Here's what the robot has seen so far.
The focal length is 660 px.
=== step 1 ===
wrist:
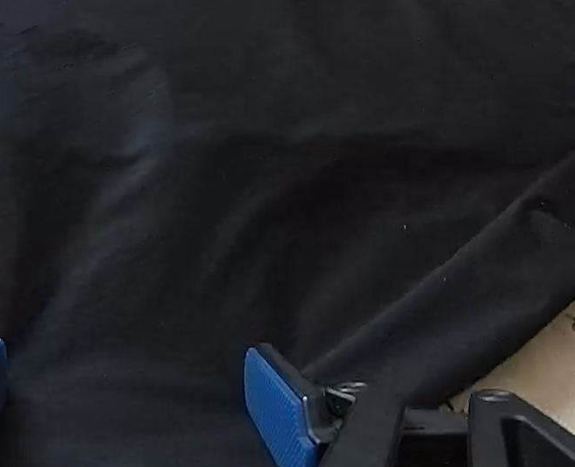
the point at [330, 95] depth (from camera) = 28 centimetres
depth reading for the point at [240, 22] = 32 centimetres
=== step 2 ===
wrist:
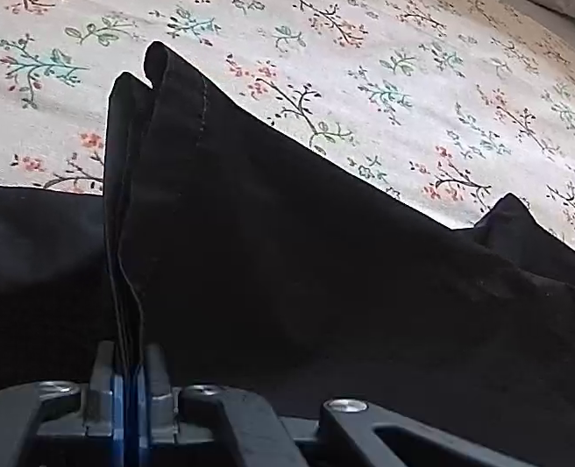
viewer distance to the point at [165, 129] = 20 centimetres
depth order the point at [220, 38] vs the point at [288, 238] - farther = the point at [220, 38]
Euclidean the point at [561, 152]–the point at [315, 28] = 22 centimetres
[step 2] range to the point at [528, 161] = 44 centimetres
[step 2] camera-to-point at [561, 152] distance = 48 centimetres
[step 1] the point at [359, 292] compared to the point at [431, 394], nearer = the point at [431, 394]
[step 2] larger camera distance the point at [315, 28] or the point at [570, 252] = the point at [315, 28]
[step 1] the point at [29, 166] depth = 19 centimetres
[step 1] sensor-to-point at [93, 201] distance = 19 centimetres
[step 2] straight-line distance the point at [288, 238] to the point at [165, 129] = 5 centimetres
